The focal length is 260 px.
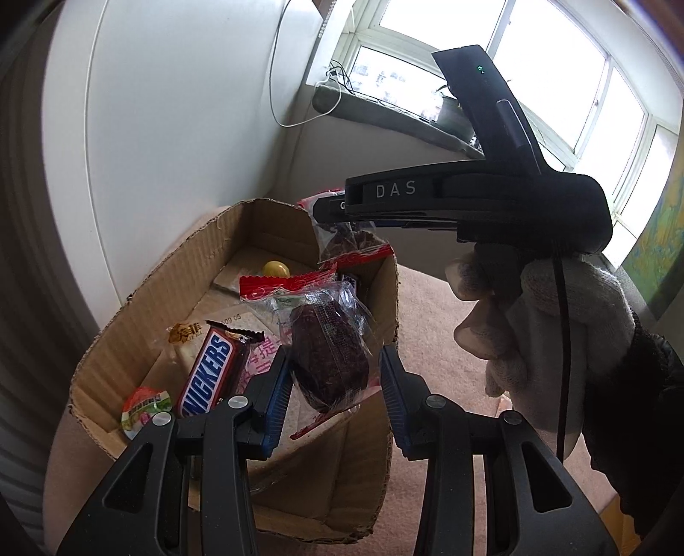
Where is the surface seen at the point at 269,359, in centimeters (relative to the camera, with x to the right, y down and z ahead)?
(-4.1, 4.5, 15.3)

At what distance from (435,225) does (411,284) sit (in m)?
0.231

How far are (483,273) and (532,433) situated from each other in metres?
0.088

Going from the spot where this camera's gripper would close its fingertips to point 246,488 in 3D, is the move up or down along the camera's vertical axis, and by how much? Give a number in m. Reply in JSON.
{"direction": "down", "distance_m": 0.016}

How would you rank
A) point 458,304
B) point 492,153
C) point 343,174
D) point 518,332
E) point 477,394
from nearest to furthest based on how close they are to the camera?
point 492,153 < point 518,332 < point 477,394 < point 458,304 < point 343,174

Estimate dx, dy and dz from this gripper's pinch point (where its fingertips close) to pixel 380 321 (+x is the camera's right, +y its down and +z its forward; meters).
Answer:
(0.037, -0.003, 0.088)

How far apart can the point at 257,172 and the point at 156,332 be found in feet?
1.521

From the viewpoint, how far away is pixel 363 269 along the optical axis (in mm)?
287

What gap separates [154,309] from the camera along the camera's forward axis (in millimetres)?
154

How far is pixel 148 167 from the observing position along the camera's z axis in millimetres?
175

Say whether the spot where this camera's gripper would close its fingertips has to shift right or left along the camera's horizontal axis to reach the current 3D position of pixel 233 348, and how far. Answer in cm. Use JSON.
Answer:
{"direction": "left", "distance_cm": 5.6}

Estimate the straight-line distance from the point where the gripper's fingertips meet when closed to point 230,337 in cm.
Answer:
6.0

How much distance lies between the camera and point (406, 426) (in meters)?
0.069

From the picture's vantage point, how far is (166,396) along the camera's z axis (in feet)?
0.418

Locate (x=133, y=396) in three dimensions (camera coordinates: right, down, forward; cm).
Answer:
(-13.6, 7.5, 12.5)

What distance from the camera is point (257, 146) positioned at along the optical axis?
1.508 ft

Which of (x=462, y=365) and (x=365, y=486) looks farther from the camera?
(x=462, y=365)

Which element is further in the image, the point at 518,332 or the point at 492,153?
the point at 518,332

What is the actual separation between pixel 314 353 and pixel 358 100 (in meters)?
0.684

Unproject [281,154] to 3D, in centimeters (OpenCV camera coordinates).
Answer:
(-15.6, -36.3, 66.3)

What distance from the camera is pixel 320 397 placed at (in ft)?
0.297

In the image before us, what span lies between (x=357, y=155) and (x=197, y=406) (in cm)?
69.8

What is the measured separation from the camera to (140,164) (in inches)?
6.31

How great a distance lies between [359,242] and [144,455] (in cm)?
17.8

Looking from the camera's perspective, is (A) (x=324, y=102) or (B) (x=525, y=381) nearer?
(B) (x=525, y=381)

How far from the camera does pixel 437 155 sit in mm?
628

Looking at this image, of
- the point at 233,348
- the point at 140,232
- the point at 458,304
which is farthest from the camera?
the point at 458,304
